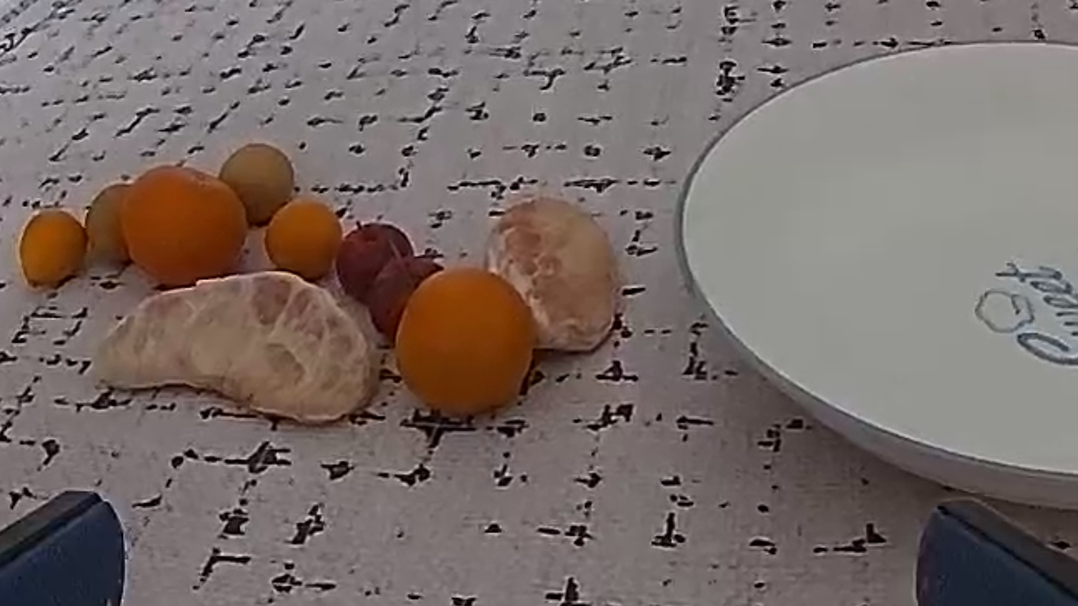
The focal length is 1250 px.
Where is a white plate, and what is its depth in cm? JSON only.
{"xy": [1047, 275], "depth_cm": 33.2}
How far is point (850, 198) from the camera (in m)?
0.361
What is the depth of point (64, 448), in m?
0.333
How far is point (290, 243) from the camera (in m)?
0.387
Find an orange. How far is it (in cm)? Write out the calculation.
Pixel: (464, 343)
Edge pixels: (464, 267), (464, 415)
Apparent size = 415 - 267 = 148 px
True size ≈ 3.8 cm
Depth = focal length · true size / apparent size = 1250 · 3.8 / 148 = 32.1 cm
